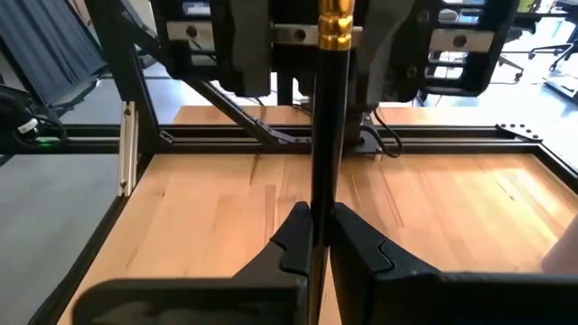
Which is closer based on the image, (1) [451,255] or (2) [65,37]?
(1) [451,255]

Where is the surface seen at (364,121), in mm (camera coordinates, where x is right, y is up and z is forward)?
(136, 80, 575)

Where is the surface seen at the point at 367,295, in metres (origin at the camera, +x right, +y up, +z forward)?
(0.015, -0.028, 0.060)

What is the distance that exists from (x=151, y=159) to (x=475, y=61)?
1.706 feet

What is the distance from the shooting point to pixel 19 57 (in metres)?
2.01

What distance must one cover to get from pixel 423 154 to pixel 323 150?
0.52m

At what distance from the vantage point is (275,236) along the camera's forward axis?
0.07m

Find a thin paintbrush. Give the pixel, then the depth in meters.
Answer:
(321, 135), 0.083 meters

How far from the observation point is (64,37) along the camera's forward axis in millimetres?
2399

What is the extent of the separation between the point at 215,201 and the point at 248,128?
142 mm

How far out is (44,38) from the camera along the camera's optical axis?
7.251ft

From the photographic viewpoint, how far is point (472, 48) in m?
0.14

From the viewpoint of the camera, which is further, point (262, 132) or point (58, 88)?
point (58, 88)

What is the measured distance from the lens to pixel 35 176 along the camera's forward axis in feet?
5.58

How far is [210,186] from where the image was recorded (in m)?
0.48

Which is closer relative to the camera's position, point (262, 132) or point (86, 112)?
point (262, 132)

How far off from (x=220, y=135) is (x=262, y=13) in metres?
0.46

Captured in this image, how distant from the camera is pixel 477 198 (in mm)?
464
